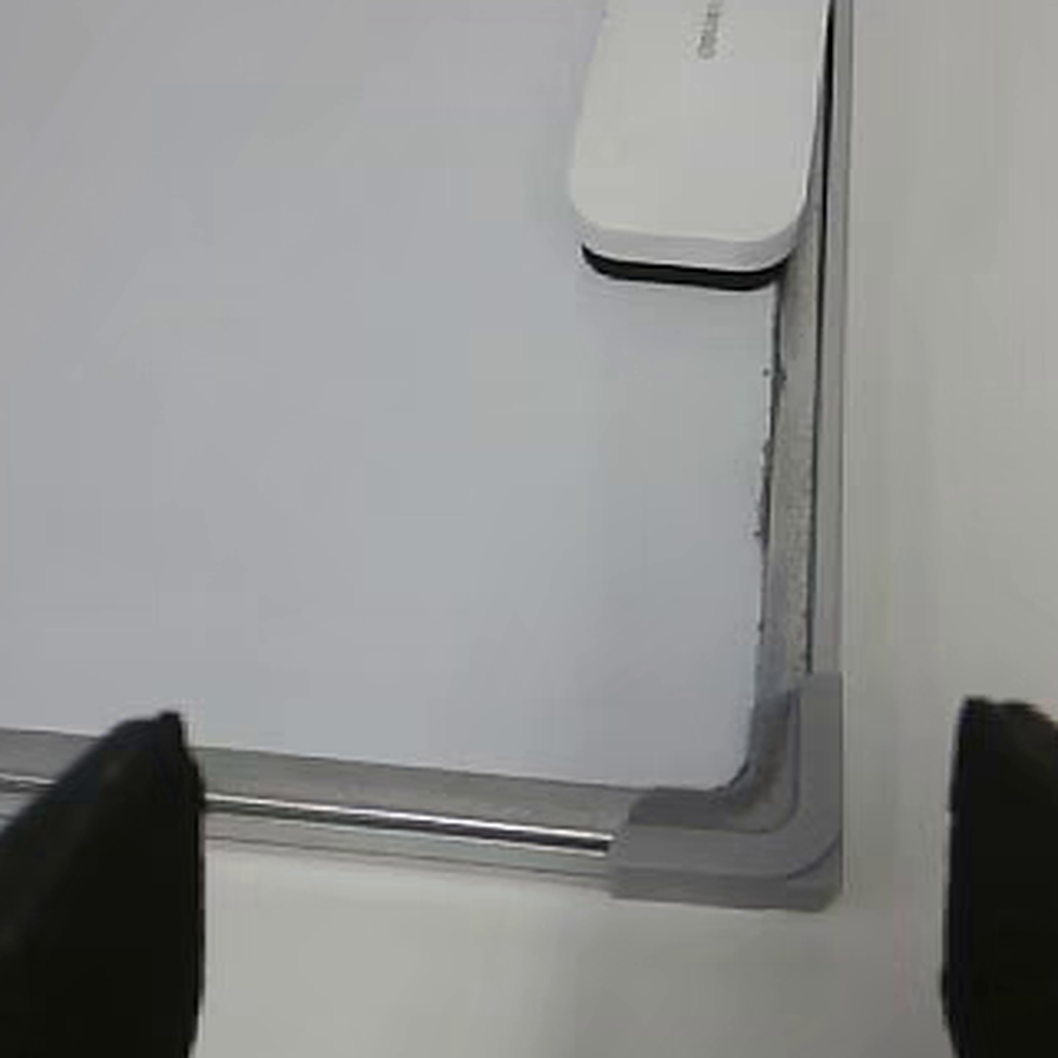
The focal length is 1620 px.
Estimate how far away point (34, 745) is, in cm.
35.1
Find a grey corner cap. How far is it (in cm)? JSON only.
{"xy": [748, 844], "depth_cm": 32.6}
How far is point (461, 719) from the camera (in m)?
0.355
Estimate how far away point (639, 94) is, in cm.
44.2
